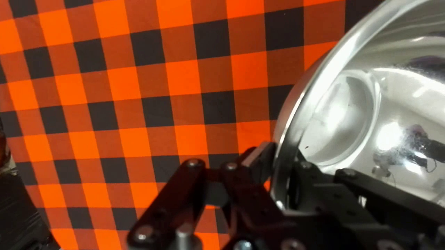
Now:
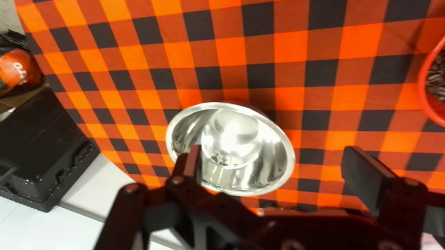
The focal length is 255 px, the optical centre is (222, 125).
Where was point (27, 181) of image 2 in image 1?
out of view
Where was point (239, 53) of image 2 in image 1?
[259, 73]
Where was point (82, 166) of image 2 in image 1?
out of view
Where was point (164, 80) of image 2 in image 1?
[159, 113]
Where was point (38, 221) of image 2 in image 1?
out of view
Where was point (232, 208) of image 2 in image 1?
on the gripper
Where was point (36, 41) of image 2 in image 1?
[2, 67]
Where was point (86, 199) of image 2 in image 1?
out of view
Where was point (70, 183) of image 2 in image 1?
out of view
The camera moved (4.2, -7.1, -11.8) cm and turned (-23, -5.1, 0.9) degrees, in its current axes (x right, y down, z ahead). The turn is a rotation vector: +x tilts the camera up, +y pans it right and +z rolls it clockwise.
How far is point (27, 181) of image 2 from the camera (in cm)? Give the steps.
Same point in image 1: out of view, so can't triangulate
Depth by eye ≈ 124.0 cm
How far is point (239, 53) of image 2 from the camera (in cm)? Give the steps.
Same point in image 1: (259, 73)
Lens distortion: small
Without the rotation = (259, 73) rotated by (23, 5.1, -0.9) degrees = (290, -54)
Parallax in y = -54 - 53 = -107 px
Pixels from centre = -54 - 125 = -179 px
Depth = (focal length · move down - pixels from centre · move ahead) / parallax = (255 · (-7.1) - (-179) · (-11.8)) / (-107) = (-1810.5 - 2112.2) / (-107) = -3922.7 / (-107) = 36.7 cm
